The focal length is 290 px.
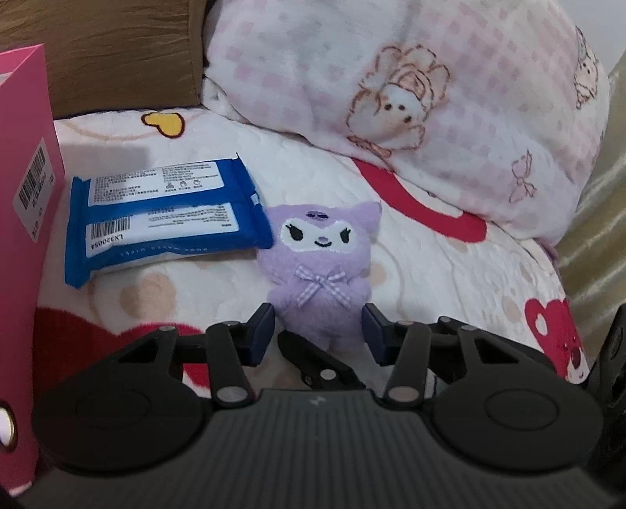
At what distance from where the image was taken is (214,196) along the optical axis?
179 millimetres

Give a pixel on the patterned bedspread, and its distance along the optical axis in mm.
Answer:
(450, 282), 264 mm

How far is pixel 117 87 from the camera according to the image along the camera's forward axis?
0.587 feet

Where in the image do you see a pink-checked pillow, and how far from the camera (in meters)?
[392,98], 0.252 meters

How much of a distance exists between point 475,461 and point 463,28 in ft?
1.110

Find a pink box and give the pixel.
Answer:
[24,235]

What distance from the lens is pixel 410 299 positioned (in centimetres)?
23.3

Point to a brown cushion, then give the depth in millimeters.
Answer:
(117, 51), 152 millimeters

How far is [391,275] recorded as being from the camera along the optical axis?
238mm

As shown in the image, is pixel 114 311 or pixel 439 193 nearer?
pixel 114 311

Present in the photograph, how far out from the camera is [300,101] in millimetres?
242

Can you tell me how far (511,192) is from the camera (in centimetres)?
33.1

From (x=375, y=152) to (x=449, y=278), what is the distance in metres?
0.151

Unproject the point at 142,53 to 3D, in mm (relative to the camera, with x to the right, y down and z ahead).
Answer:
(-141, -156, 171)

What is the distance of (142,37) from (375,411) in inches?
10.75

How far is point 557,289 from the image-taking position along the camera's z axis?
37.0 centimetres

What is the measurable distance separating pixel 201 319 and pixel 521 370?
0.160 m

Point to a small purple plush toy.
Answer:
(321, 259)

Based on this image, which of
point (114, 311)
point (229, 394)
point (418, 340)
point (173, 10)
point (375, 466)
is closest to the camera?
point (375, 466)

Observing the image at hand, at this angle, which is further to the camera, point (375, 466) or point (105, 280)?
point (105, 280)

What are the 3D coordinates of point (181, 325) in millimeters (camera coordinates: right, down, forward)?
(-77, 47, 153)

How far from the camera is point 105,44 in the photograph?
13.9 centimetres
